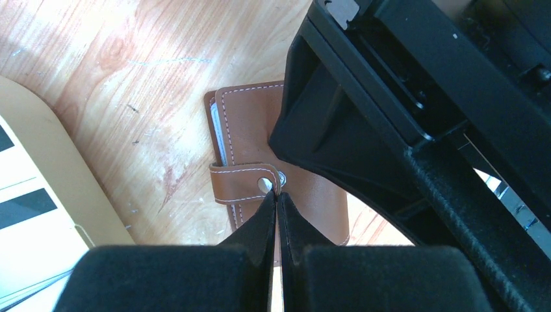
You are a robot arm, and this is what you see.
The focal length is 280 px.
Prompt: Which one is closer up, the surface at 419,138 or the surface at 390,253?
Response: the surface at 390,253

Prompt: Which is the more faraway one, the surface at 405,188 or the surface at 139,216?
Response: the surface at 139,216

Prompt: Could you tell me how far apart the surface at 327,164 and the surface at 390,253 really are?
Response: about 8.4 centimeters

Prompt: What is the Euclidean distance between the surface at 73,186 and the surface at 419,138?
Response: about 14.0 centimeters

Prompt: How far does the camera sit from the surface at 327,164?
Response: about 11.7 centimeters

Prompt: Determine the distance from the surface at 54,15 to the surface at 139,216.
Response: about 11.2 centimeters

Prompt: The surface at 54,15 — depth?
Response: about 13.5 centimeters

